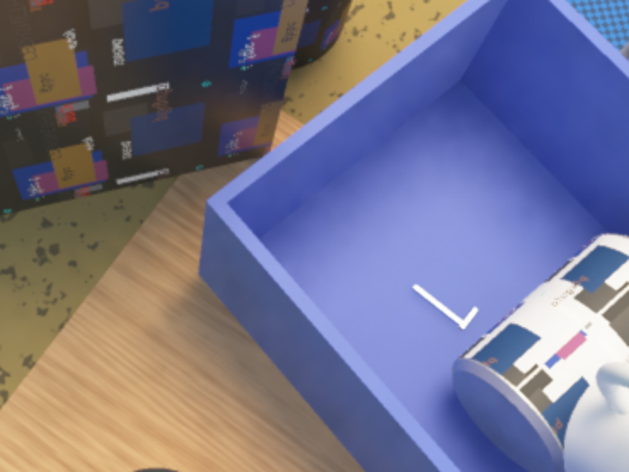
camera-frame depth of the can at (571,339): 517 millimetres.
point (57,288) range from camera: 569 millimetres.
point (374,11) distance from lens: 646 millimetres.
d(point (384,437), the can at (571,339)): 104 millimetres.
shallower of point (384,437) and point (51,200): Point (384,437).
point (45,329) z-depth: 561 millimetres.
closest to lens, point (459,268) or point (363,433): Point (363,433).
